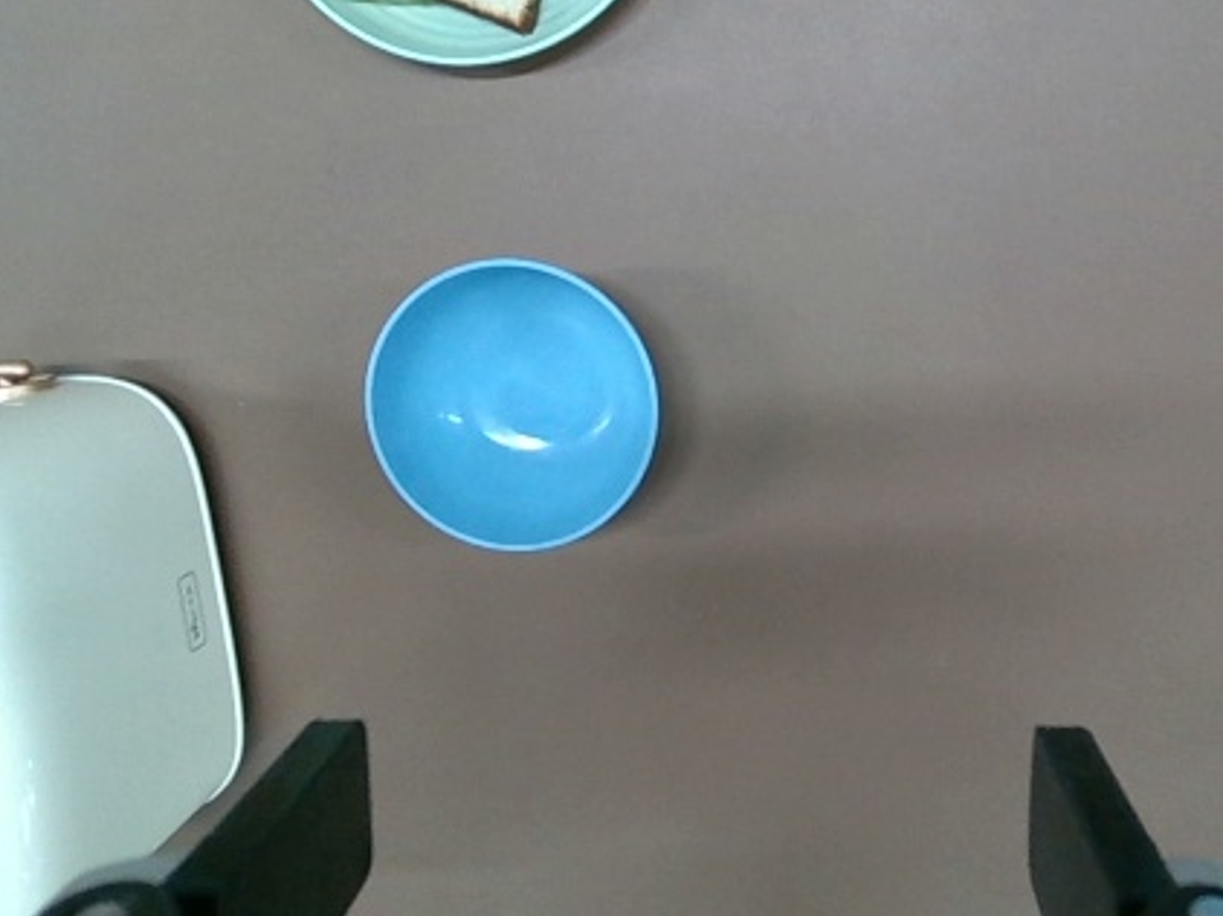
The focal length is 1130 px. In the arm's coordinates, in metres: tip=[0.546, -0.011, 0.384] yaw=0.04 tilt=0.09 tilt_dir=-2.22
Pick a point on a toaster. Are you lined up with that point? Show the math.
Toaster: pixel (44, 717)
Where the gripper would land: (801, 326)
Offset right in the picture ≈ -0.292 m
Offset up in the picture ≈ -0.125 m
Picture right, in the arm's axes = (cos(yaw), sin(yaw)) = (cos(0.04), sin(0.04)) = (0.999, 0.040)
Picture up, in the arm's axes = (-sin(yaw), cos(yaw)) = (-0.040, 0.999)
Move = offset right × picture right + offset up × picture up = -0.292 × (0.999, 0.040) + (-0.125) × (-0.040, 0.999) = (-0.287, -0.137) m
Goal = tip + move = (0.546, -0.011) + (-0.287, -0.137) = (0.259, -0.148) m
Distance to move = √((-0.287)² + (-0.137)²) = 0.318 m
Lined up (within 0.02 m)? 0.318 ≥ 0.02, so no
